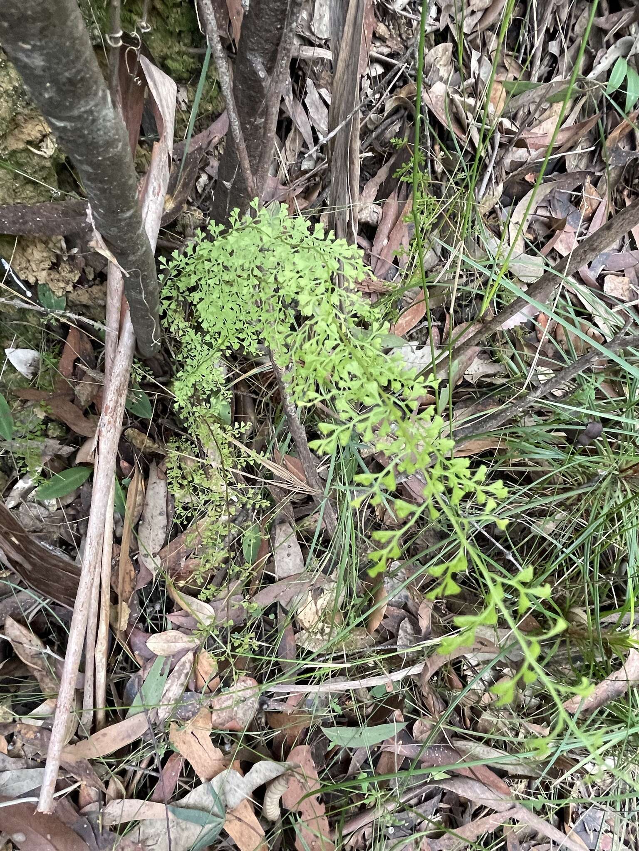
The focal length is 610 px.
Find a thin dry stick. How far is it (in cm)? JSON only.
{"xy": [89, 560], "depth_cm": 52.5}
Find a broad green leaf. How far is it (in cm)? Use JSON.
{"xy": [361, 734], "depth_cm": 59.2}
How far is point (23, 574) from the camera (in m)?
0.563
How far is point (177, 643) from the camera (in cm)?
58.7
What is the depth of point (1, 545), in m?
0.551
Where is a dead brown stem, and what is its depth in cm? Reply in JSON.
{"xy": [304, 449], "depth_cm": 56.5}
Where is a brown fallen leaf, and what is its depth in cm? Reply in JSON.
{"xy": [152, 519], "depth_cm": 61.6}
